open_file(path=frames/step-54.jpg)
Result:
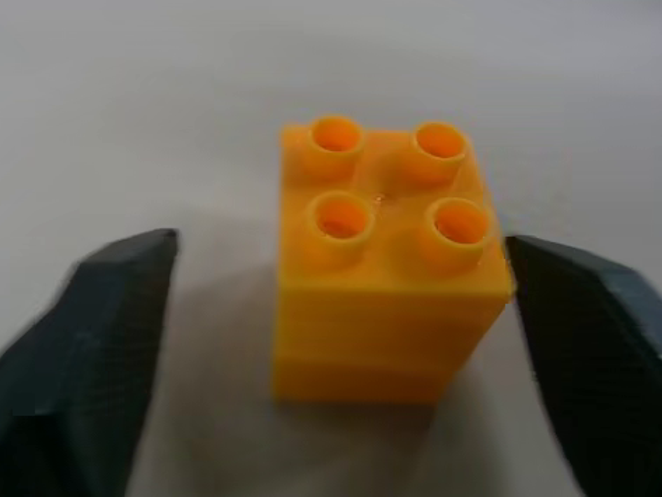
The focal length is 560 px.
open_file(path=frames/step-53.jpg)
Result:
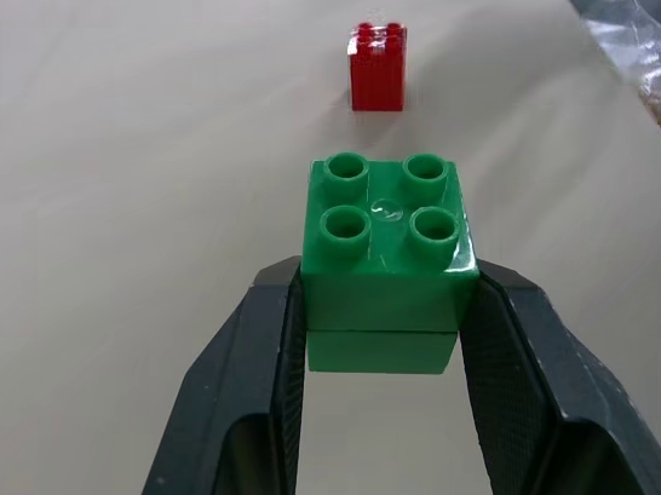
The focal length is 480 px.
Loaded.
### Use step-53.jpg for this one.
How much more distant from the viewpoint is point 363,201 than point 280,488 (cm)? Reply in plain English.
Roughly 3.2 centimeters.

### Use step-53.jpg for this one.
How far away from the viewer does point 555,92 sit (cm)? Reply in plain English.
It's about 28.6 centimeters away.

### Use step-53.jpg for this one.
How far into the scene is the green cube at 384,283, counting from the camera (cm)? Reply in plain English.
Estimated at 8.9 centimeters.

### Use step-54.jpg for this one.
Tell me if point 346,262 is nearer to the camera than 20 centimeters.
Yes

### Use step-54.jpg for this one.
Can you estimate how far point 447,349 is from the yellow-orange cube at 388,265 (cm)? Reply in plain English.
Close to 1.9 centimeters.

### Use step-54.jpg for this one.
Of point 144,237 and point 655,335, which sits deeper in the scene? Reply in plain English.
Point 144,237 is more distant.

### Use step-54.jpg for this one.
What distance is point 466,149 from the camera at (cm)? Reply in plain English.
About 8.6 centimeters.

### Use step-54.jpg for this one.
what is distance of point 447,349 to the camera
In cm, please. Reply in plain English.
That's 8.9 centimeters.

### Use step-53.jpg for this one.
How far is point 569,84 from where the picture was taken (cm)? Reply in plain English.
Looks like 29.1 centimeters.

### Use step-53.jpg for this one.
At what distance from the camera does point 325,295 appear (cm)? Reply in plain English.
It's 9.2 centimeters away.

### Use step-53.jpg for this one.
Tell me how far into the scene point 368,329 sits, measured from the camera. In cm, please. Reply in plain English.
Approximately 10.0 centimeters.

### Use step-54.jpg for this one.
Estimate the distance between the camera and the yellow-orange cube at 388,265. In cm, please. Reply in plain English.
The camera is 8.0 centimeters from the yellow-orange cube at 388,265.

